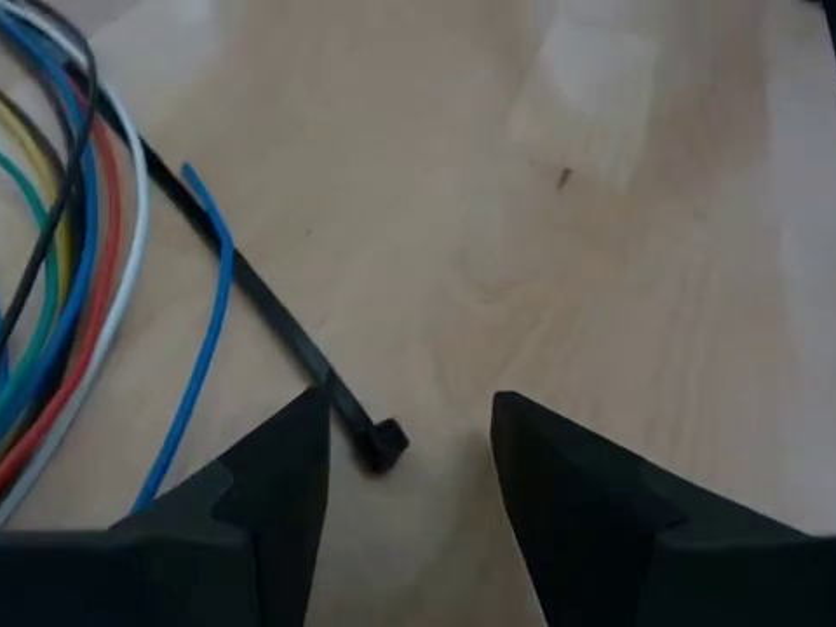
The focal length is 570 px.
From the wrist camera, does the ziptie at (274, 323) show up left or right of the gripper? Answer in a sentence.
In the photo, the ziptie at (274, 323) is found to the left of the gripper.
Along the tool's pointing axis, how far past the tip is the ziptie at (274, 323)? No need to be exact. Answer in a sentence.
Along the tool axis, the ziptie at (274, 323) sits beyond the tool tip by 11 mm.
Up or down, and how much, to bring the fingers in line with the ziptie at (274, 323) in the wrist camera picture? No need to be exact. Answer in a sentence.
In the gripper frame, the ziptie at (274, 323)'s up/down displacement from the approach line is 15 mm up.
